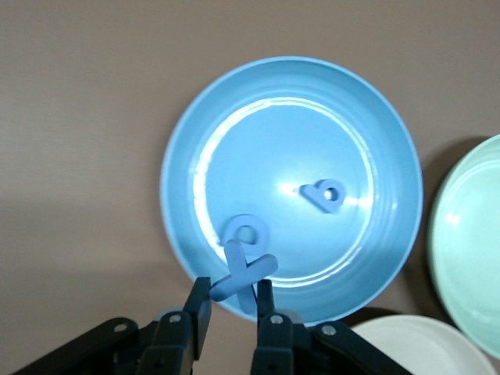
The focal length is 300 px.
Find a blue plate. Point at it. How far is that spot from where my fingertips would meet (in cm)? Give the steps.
Where the fingertips would meet: pixel (233, 305), depth ≈ 16.4 cm
Blue plate: pixel (282, 125), depth ≈ 24.2 cm
Forward = object depth - fingertip depth = 24.2 - 16.4 = 7.8 cm
Right of the fingertips ≈ 3.4 cm
Down from the fingertips ≈ -11.5 cm
Distance = sqrt(forward^2 + right^2 + down^2) = sqrt(7.8^2 + 3.4^2 + (-11.5)^2) = 14.3 cm
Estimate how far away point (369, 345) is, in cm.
10.2
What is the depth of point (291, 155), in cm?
24.3
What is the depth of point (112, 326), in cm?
11.0
